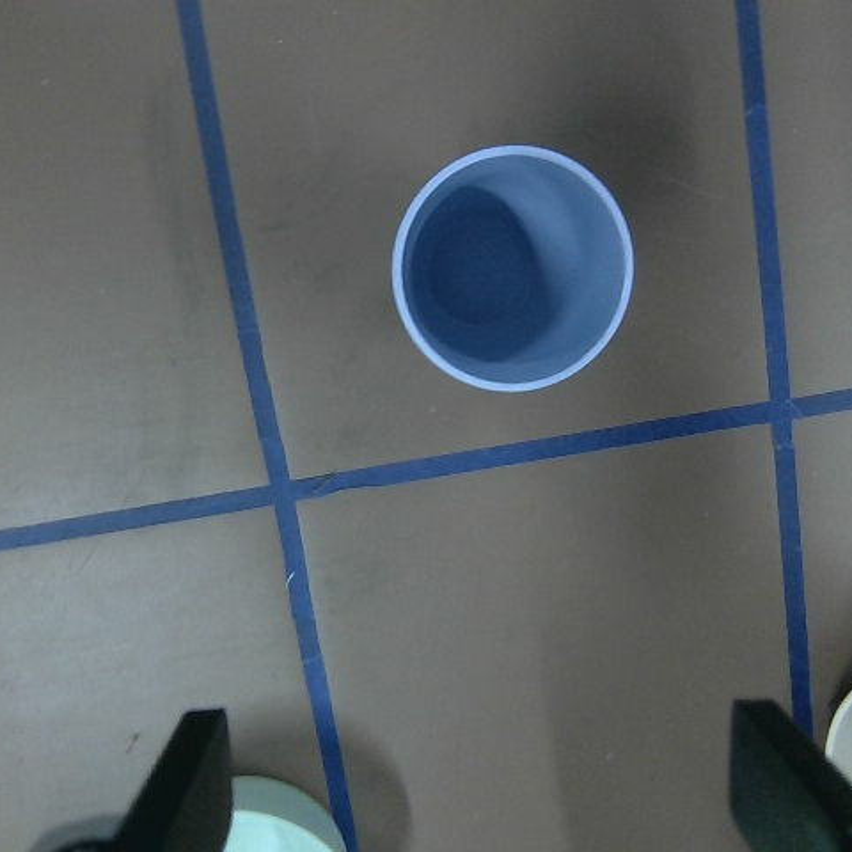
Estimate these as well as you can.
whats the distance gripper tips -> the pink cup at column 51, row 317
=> Pink cup not visible.
